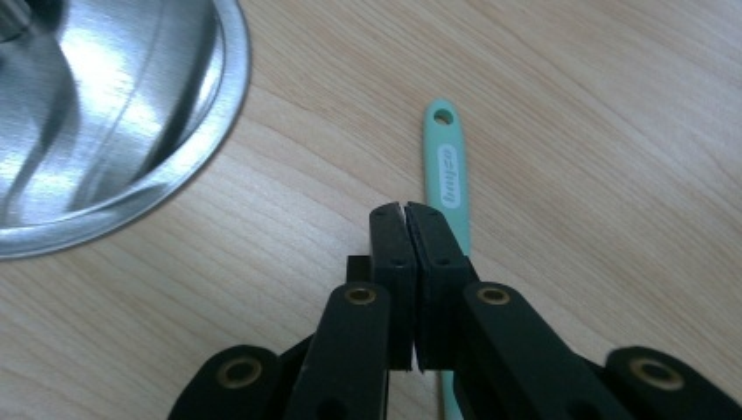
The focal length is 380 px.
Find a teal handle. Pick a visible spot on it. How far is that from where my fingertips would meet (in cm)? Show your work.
Where the fingertips would meet: pixel (400, 231), depth ≈ 11.2 cm
Teal handle: pixel (443, 151), depth ≈ 13.9 cm
Ahead = object depth - fingertip depth = 13.9 - 11.2 = 2.7 cm
Right of the fingertips ≈ 1.8 cm
Down from the fingertips ≈ -2.8 cm
Distance = √(ahead² + right² + down²) = √(2.7² + 1.8² + (-2.8)²) = 4.3 cm
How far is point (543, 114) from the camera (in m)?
0.156
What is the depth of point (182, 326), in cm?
11.7
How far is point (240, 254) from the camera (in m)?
0.125
